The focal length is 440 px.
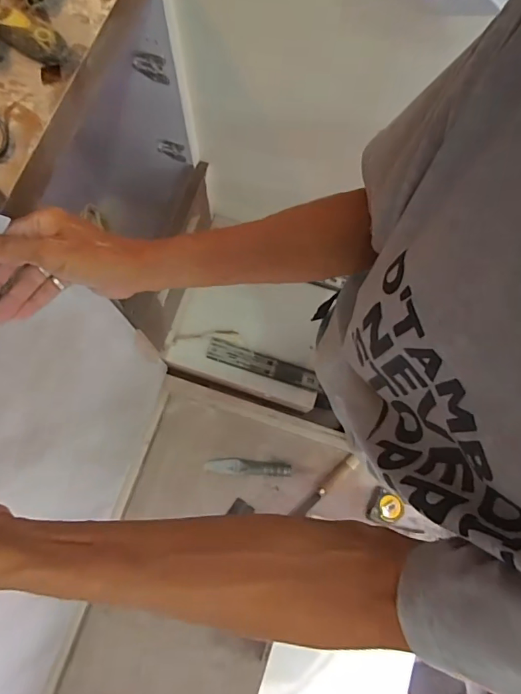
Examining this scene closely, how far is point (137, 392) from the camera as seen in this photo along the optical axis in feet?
2.928

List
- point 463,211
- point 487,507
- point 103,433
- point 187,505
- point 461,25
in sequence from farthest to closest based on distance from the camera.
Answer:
point 187,505
point 103,433
point 461,25
point 487,507
point 463,211

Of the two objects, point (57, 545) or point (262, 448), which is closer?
point (57, 545)

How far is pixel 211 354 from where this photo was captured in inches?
37.56

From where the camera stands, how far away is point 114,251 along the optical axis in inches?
13.69

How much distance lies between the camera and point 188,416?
1049mm

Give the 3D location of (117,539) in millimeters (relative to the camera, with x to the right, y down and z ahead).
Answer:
(-99, 129, 310)

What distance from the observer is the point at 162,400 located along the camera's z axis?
1.027 m

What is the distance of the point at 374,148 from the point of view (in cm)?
37.7

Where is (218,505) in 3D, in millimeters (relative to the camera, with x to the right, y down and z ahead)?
(-101, 347, 1016)

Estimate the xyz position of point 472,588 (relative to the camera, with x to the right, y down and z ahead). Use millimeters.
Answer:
(111, 126, 247)

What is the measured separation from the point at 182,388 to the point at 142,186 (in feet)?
1.504

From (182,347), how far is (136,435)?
229mm

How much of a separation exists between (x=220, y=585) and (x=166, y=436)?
76.0 centimetres

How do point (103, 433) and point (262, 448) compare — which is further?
point (262, 448)

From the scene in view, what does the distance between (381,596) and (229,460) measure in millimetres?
782

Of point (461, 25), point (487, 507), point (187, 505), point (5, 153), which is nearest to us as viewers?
point (487, 507)

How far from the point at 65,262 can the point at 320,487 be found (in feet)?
2.790

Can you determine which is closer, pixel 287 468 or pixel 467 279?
pixel 467 279

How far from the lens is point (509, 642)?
22.5 centimetres

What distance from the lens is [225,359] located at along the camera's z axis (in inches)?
37.77

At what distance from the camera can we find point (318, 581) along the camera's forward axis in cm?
29.8

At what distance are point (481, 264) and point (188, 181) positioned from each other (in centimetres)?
74.2
